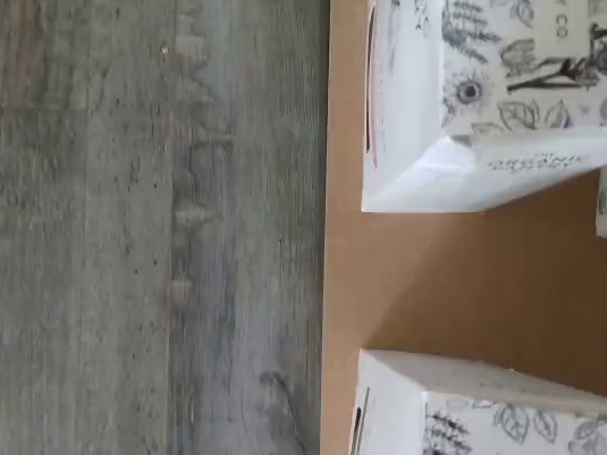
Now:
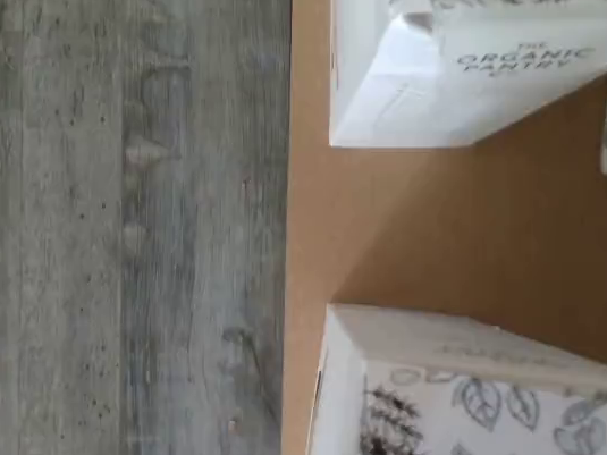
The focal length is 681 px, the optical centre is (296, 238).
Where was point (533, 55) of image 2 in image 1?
[545, 160]
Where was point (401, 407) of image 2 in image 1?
[454, 427]
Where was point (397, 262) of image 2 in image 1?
[421, 313]
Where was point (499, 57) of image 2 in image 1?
[520, 161]
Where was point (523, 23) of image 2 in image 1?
[538, 141]
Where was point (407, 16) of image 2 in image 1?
[454, 136]
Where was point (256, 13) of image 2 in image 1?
[291, 94]
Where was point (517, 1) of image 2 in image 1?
[536, 127]
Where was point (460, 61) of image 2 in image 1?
[489, 164]
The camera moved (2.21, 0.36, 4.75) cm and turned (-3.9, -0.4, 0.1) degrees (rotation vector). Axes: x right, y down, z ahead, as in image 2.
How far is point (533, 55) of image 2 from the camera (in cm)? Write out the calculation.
Match in image 1: (545, 160)
Lens distortion: small
Without the rotation = (545, 160) rotated by (3.9, 0.4, -0.1) degrees = (553, 112)
Shift in y = 112 - 55 = 57 px
Pixels from centre = 112 - 238 = -126 px
Depth = (focal length * move down - pixels from centre * move ahead) / shift = (681 * 0.36 - (-126) * 4.75) / 57 = (245.16 - (-598.5)) / 57 = 843.66 / 57 = 14.8 cm
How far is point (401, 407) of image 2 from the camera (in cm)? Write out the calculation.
Match in image 1: (454, 427)
Lens distortion: small
Without the rotation = (454, 427) rotated by (3.9, 0.4, -0.1) degrees = (457, 378)
Shift in x = 457 - 401 = 56 px
Pixels from centre = 457 - 296 = 161 px
Depth = (focal length * move right - pixels from centre * move ahead) / shift = (681 * 2.21 - 161 * 4.75) / 56 = (1505.01 - 764.75) / 56 = 740.26 / 56 = 13.2 cm
